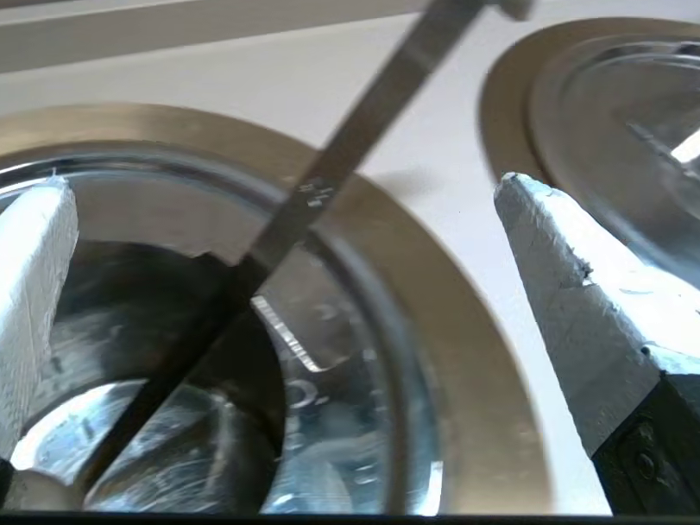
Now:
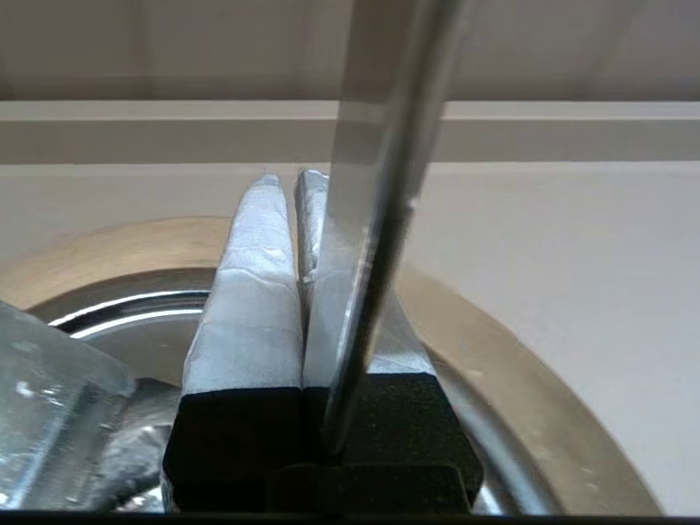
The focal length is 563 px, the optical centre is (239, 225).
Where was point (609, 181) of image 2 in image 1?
[389, 33]
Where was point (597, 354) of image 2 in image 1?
[393, 150]
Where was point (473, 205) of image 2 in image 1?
[286, 64]
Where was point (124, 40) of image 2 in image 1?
out of view
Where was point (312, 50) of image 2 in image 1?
out of view
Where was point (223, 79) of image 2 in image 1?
out of view
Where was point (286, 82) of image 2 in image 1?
out of view
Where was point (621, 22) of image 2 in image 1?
out of view
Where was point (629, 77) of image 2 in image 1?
out of view
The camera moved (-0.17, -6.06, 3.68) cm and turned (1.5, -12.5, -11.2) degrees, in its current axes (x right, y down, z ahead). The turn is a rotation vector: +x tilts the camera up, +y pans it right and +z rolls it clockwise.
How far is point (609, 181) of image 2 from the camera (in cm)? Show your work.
In image 1: (389, 33)
Lens distortion: small
Without the rotation = (389, 33) rotated by (-1.5, 12.5, 11.2) degrees = (566, 80)
Shift in y = 80 - 181 = -101 px
Pixels from centre = 80 - 225 = -145 px
Depth = (focal length · move down - pixels from centre · move ahead) / shift = (563 · (-6.06) - (-145) · 3.68) / (-101) = (-3411.78 - (-533.6)) / (-101) = -2878.18 / (-101) = 28.5 cm
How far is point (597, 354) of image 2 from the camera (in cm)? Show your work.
In image 1: (393, 150)
Lens distortion: small
Without the rotation = (393, 150) rotated by (-1.5, 12.5, 11.2) degrees = (546, 206)
Shift in y = 206 - 354 = -148 px
Pixels from centre = 206 - 225 = -19 px
Depth = (focal length · move down - pixels from centre · move ahead) / shift = (563 · (-6.06) - (-19) · 3.68) / (-148) = (-3411.78 - (-69.92)) / (-148) = -3341.86 / (-148) = 22.6 cm
